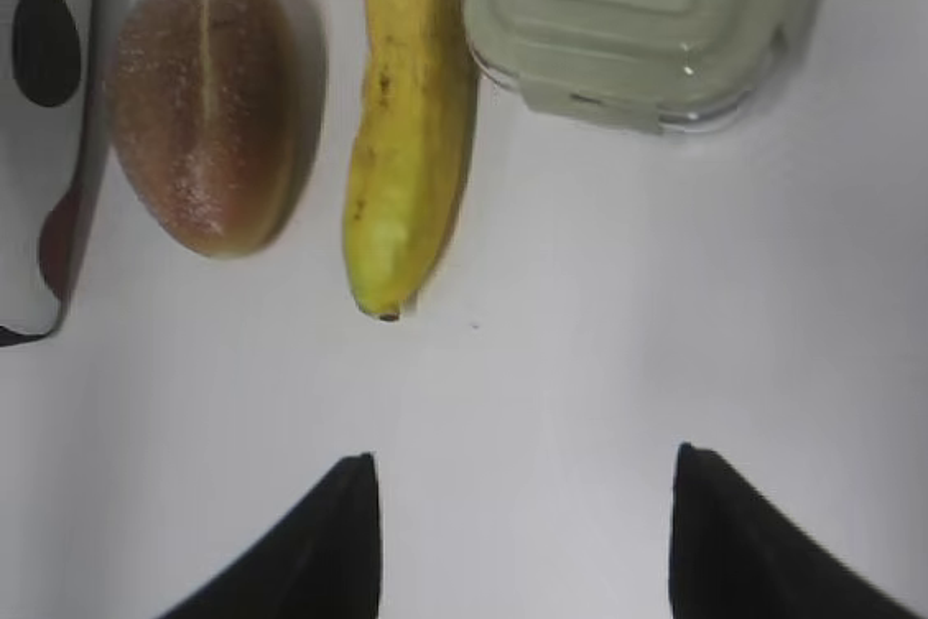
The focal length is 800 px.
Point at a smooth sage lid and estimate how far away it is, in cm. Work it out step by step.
Location: (645, 51)
Endpoints: (474, 51), (780, 51)
Size in the image = 780 − 474 = 306 px
Physical size ≈ 9.5 cm
Distance = focal length × physical size ÷ size in the image = 800 × 9.5 ÷ 306 = 24.8 cm
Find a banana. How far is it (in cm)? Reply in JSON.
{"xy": [412, 153], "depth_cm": 28.8}
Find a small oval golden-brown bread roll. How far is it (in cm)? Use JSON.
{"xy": [203, 71], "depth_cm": 29.1}
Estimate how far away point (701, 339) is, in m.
0.282
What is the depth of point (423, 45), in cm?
29.1
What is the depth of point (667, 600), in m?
0.274
